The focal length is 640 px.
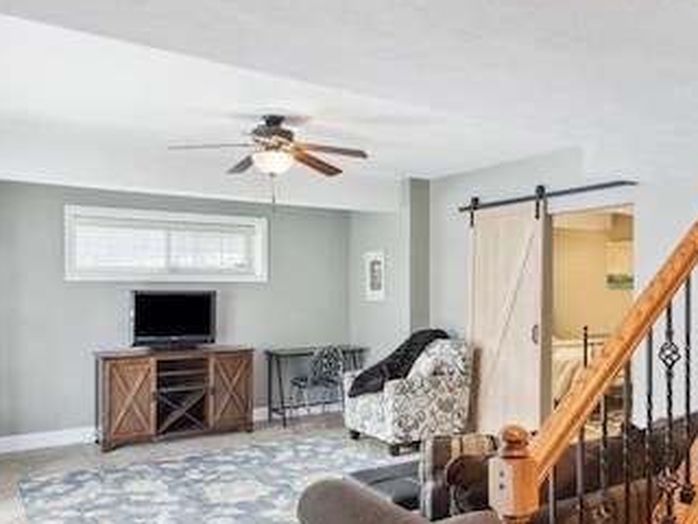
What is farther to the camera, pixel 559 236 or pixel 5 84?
pixel 559 236

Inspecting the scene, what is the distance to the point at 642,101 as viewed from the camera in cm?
240

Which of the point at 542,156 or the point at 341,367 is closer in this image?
the point at 542,156

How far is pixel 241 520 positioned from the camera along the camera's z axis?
3943 millimetres

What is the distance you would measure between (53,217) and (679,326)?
5349mm

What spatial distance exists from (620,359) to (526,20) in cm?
96

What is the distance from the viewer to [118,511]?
4.20m

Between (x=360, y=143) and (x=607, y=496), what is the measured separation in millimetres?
3825

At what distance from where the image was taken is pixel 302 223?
290 inches

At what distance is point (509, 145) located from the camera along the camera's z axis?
5008 mm

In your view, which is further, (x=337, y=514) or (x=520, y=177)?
(x=520, y=177)

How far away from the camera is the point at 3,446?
230 inches

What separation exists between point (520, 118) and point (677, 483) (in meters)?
1.62

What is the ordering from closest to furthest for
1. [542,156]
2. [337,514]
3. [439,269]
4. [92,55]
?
[337,514], [92,55], [542,156], [439,269]

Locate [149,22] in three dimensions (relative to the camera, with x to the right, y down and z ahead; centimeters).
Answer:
(-55, -66, 191)

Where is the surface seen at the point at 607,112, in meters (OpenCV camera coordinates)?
(1.06, -0.61, 2.58)

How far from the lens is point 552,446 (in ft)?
4.58

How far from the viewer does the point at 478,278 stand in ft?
19.3

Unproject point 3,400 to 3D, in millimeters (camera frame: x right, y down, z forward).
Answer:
(-2975, 1225, 5860)

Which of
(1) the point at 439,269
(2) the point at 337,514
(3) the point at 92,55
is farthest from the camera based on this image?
(1) the point at 439,269

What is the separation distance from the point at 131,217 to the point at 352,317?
2596 mm

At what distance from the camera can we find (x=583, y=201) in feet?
16.0

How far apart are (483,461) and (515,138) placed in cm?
339
